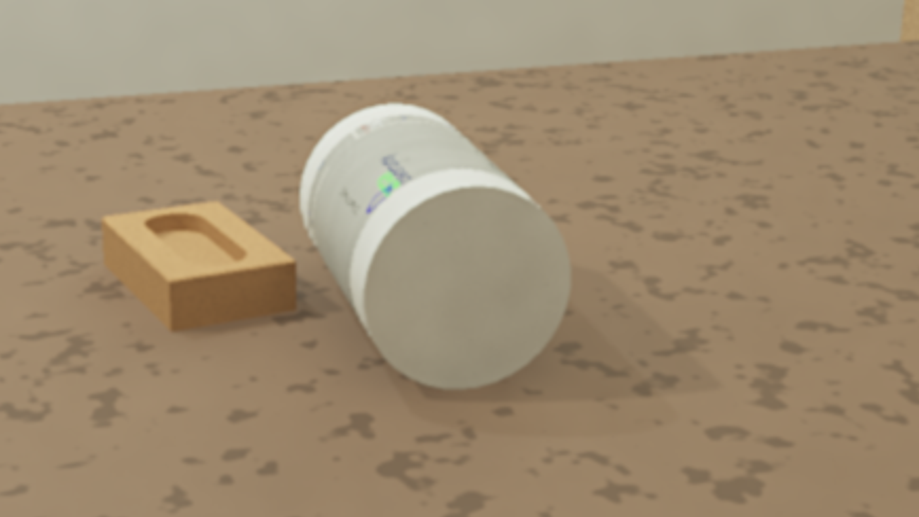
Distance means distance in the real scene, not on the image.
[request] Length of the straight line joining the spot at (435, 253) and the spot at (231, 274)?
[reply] 0.078 meters
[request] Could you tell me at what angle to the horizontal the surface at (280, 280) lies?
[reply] 90°
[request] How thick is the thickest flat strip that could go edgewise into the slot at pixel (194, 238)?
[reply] 0.019 meters
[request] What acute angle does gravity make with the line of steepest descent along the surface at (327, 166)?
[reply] 33°
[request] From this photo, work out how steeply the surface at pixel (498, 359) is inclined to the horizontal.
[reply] 90°
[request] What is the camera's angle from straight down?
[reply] 71°
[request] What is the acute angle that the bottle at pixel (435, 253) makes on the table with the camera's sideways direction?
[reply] 74°
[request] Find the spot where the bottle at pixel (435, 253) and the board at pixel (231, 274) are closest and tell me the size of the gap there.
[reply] 0.007 meters
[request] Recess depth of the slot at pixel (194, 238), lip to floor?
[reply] 0.006 meters
